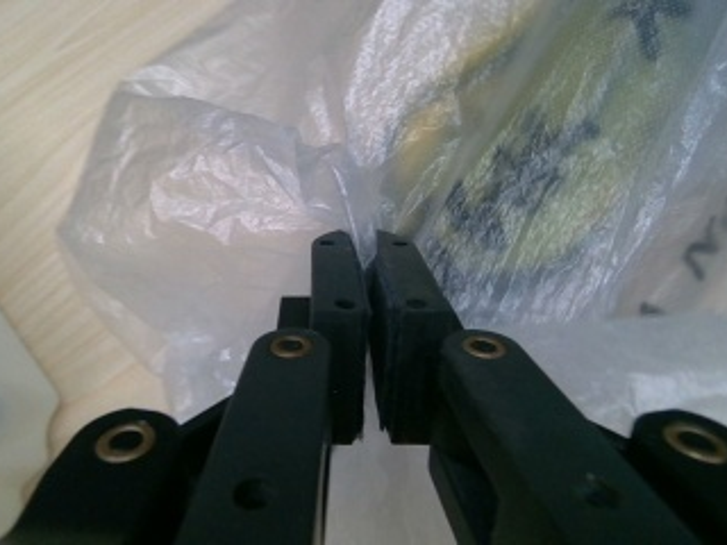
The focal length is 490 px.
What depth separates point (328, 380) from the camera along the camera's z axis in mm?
69

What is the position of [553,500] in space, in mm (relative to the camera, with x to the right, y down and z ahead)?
(18, 22, 49)

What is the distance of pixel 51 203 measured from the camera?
0.215 m

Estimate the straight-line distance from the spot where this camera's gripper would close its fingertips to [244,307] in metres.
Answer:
0.068

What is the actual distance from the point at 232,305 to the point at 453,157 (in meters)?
0.088

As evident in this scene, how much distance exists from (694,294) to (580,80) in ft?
0.267

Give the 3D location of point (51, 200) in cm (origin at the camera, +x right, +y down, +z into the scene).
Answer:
(-14.5, -3.3, 21.5)

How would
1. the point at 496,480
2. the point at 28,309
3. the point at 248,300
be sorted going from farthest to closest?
the point at 28,309
the point at 248,300
the point at 496,480

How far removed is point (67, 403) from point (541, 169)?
0.633 ft

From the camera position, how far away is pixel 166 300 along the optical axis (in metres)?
0.171

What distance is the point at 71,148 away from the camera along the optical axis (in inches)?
8.89

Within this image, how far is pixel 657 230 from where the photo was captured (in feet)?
0.566

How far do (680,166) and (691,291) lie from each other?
4.3 centimetres

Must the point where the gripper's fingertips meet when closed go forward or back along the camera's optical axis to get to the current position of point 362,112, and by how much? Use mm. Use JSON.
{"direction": "forward", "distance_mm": 47}

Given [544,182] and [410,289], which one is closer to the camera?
[410,289]

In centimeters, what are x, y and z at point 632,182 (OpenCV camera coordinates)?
(8.9, -3.0, 17.2)

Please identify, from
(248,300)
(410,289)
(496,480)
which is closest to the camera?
(496,480)

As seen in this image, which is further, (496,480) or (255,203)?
(255,203)

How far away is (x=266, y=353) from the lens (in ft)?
0.239

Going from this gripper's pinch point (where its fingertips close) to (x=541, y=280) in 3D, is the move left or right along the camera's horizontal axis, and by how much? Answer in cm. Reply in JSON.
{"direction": "right", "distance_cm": 5.6}

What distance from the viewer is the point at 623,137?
17.3 cm

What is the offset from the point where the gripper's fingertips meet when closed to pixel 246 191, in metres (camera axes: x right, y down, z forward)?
(-0.042, -0.034, 0.054)

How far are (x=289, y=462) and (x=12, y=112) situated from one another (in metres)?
0.272

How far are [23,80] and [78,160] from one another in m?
0.069

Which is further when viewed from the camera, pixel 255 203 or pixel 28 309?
pixel 28 309

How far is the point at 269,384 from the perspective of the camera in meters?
0.066

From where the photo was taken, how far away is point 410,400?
8.3cm
